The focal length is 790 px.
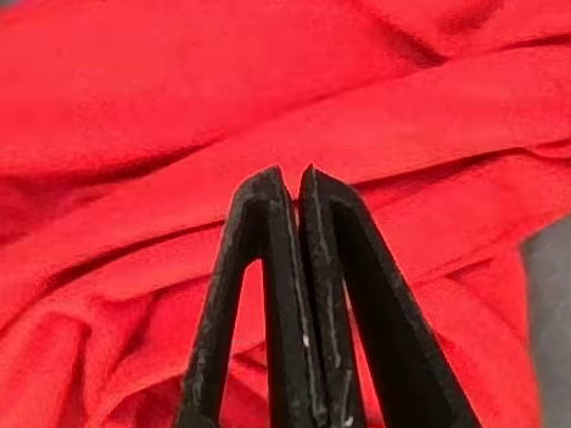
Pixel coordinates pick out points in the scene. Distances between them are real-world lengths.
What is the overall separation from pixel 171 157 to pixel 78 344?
0.067m

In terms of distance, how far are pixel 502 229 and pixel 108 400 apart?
116 mm

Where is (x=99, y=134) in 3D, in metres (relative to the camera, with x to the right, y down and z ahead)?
(-0.051, -0.021, 0.209)

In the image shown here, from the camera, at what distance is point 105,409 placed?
22.1 cm

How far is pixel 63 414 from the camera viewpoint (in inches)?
9.38

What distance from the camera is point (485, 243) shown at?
7.71 inches

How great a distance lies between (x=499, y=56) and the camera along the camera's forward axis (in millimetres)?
184

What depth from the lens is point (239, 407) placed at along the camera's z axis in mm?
220

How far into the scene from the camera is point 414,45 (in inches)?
7.88

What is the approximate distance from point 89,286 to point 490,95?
114 millimetres

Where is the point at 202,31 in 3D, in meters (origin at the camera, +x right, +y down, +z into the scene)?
(-0.022, -0.047, 0.201)

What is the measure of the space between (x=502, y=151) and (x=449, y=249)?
0.088ft

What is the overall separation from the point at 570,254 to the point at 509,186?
0.059 meters

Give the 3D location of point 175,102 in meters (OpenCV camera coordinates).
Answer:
(-0.029, -0.029, 0.205)

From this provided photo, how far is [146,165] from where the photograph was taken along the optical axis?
0.705 feet

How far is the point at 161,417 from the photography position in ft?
0.764

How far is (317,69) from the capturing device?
20.2cm

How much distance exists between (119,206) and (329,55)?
67 millimetres
